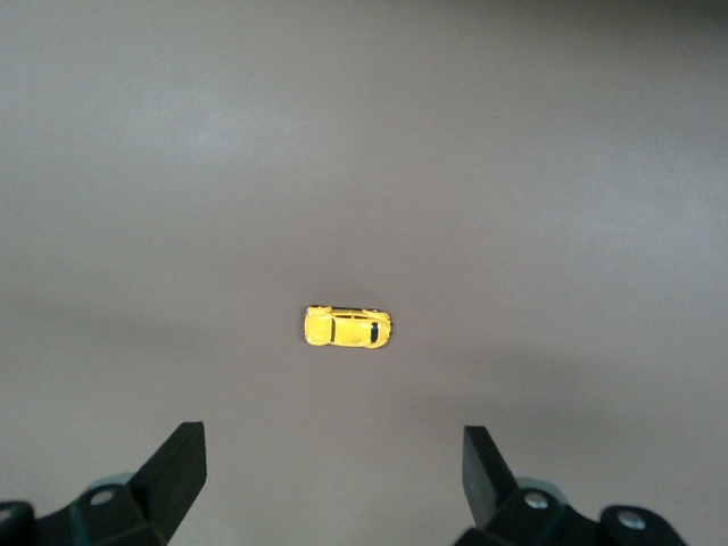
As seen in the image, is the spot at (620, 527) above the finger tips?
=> No.
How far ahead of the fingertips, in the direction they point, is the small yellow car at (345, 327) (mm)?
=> 356 millimeters from the fingertips.
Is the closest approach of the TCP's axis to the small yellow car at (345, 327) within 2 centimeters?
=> no
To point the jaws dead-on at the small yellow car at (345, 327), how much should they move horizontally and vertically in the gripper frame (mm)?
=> The gripper should go 11 millimeters left and 43 millimeters down.
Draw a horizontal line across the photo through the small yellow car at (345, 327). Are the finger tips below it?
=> Yes.
